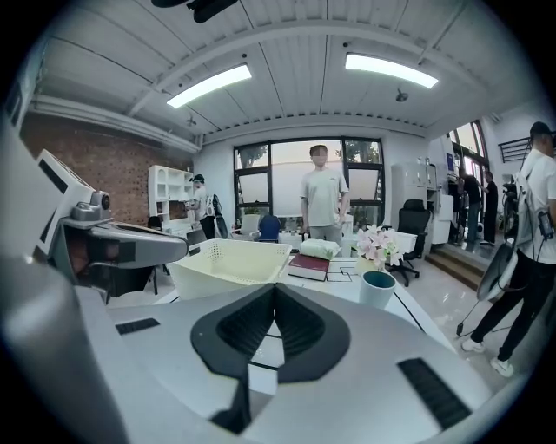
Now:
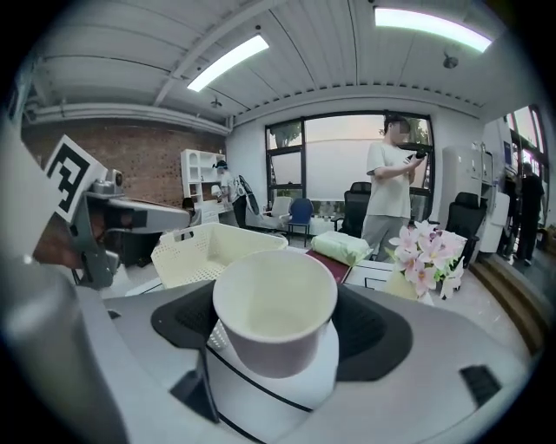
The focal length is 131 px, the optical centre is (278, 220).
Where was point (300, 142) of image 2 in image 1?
[266, 163]
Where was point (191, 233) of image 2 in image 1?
[198, 249]
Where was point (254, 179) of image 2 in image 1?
[222, 198]
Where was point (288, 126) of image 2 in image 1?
[255, 147]
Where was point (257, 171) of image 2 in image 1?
[225, 189]
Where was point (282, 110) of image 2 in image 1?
[251, 133]
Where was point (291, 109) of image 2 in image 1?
[259, 133]
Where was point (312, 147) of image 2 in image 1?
[277, 169]
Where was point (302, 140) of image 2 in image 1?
[269, 161]
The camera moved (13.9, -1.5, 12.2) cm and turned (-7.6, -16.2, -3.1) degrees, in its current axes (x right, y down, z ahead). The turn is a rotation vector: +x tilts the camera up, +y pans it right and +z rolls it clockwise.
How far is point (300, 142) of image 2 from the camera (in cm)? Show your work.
Same point in image 1: (266, 163)
Lens distortion: too large to triangulate
Depth by eye ≈ 255.6 cm
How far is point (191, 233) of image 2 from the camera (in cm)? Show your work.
Same point in image 1: (198, 249)
Lens distortion: too large to triangulate
Depth by eye ≈ 42.0 cm
